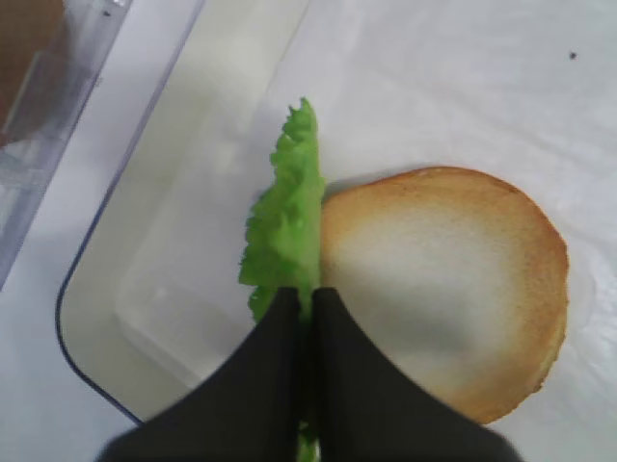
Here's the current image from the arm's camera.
For my depth test, please say which of the lettuce at (290, 202) and the spot at pixel (84, 297) is the farther object. Tell me briefly. -> The spot at pixel (84, 297) is farther.
How far does the camera sit from the spot at pixel (26, 430) in centimeters? Tell me briefly. -> Roughly 24.8cm.
Am I right that the spot at pixel (301, 195) is closer to the camera than the spot at pixel (81, 209), or not? (yes/no) -> yes
What's the depth of the spot at pixel (43, 89) in this frame in centimeters? Tell me briefly. -> It's roughly 21.3cm from the lens.
